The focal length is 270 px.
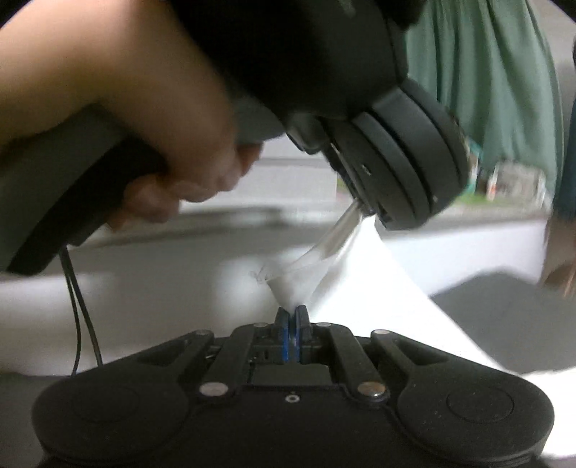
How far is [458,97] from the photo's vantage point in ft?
3.408

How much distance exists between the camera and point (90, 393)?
0.045m

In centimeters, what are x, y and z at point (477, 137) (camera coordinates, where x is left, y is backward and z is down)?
(-92.6, -102.5, -57.4)

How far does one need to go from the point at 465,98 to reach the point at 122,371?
5.138 feet

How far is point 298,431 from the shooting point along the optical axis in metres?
0.045

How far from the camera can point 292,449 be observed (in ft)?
0.130

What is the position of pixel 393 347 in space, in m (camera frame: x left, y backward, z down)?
(-0.032, -0.079, 0.031)

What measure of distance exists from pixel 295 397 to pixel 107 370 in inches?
2.03

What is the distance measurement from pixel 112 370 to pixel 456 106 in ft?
5.212

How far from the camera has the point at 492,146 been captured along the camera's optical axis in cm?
93.6

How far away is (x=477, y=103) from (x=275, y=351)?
1516 mm

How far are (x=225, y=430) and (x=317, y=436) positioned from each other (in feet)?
0.060

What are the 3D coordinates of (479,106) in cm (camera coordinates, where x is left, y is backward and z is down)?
(-94.2, -96.7, -73.5)

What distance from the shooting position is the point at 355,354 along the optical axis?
7.6 cm

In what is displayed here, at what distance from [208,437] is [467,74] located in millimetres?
1602

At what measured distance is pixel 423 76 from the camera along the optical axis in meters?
1.030

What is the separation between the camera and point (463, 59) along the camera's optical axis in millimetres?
915

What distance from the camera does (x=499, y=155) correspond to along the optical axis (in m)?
0.915
